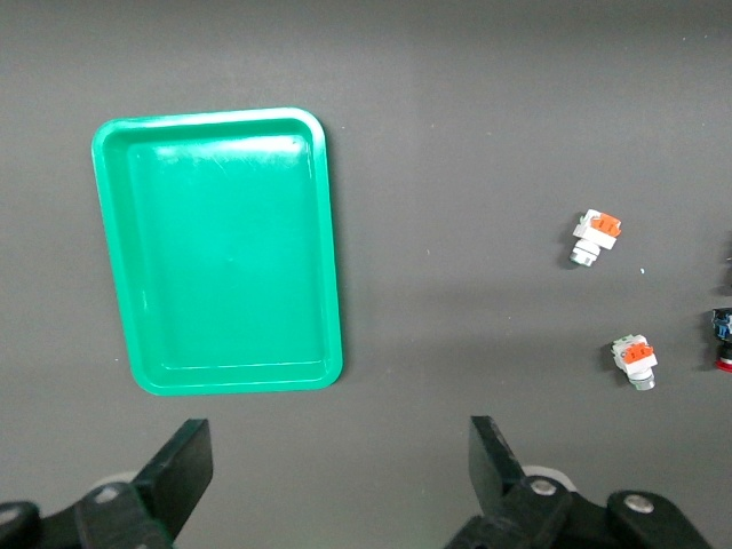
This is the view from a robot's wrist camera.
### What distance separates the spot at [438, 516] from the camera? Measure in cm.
61.4cm

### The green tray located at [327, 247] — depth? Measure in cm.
50.9cm

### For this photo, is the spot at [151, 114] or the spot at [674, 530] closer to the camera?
the spot at [674, 530]

